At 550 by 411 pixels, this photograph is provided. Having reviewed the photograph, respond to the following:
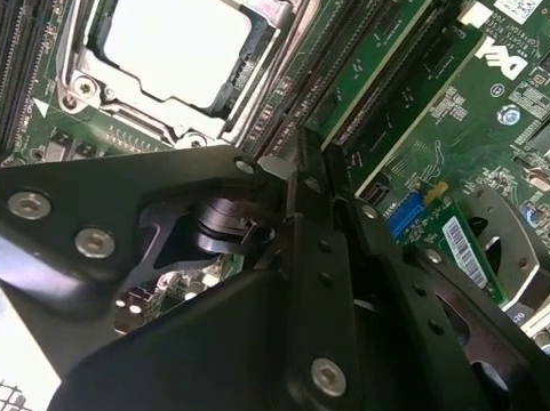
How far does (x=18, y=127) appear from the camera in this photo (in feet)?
0.609

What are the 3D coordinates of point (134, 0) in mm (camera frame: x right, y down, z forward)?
(-47, -69, 147)

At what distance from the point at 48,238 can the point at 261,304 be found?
3.7 centimetres

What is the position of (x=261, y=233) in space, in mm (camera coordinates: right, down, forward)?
(-4, 7, 120)

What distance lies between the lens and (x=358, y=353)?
7.3 centimetres

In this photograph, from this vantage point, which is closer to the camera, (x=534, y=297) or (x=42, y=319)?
(x=42, y=319)

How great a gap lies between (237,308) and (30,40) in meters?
0.141

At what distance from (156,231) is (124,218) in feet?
0.063

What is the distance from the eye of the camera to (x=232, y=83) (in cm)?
16.3

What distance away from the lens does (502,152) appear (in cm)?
17.8

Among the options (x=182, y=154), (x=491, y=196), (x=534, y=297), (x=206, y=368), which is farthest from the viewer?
(x=491, y=196)

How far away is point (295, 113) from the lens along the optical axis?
0.173 m

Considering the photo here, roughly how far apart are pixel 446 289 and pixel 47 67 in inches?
6.27

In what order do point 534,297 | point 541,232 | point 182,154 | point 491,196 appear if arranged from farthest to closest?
point 541,232 → point 491,196 → point 534,297 → point 182,154

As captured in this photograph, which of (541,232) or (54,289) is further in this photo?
(541,232)

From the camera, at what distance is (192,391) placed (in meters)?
0.064

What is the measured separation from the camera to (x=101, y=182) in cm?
8.8

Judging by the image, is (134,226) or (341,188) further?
(341,188)

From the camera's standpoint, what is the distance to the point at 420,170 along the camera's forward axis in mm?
186

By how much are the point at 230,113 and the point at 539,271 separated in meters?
0.115

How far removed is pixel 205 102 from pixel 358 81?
5.7cm

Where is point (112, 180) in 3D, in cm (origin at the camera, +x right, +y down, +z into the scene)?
(-3.2, -0.5, 8.9)

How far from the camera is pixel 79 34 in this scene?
0.158 metres
